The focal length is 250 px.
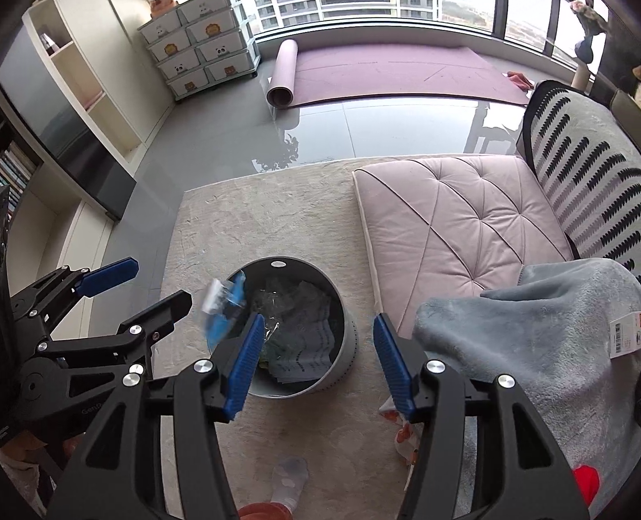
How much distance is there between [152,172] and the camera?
1078 mm

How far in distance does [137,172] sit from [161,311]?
149.6 cm

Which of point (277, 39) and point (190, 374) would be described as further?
point (277, 39)

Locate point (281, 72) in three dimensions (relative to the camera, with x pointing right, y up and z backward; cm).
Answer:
(-20.7, 99.1, -106.0)

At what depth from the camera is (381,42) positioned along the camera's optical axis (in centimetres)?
137.7

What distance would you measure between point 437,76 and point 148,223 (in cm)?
172.2

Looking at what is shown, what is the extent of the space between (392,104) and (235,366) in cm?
122.7

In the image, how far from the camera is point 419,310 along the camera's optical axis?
0.466 m

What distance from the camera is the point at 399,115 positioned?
935mm

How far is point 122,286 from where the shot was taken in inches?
31.35

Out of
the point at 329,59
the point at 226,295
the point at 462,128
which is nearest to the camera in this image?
the point at 226,295

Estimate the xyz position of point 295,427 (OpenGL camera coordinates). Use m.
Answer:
(-0.060, -0.411, -0.517)

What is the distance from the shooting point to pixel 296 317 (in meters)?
0.462

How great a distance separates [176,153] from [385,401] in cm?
141.6

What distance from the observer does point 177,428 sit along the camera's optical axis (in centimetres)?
4.8

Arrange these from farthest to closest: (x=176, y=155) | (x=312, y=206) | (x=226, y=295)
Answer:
1. (x=176, y=155)
2. (x=312, y=206)
3. (x=226, y=295)

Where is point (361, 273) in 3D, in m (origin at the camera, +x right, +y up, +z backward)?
(0.109, -0.036, -0.657)

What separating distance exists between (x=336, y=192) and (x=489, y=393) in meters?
0.765

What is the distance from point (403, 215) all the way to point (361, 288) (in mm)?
212

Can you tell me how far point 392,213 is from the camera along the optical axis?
60.2cm

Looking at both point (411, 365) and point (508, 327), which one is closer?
point (411, 365)

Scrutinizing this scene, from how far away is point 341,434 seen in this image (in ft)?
1.630

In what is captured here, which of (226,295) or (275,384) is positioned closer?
(226,295)
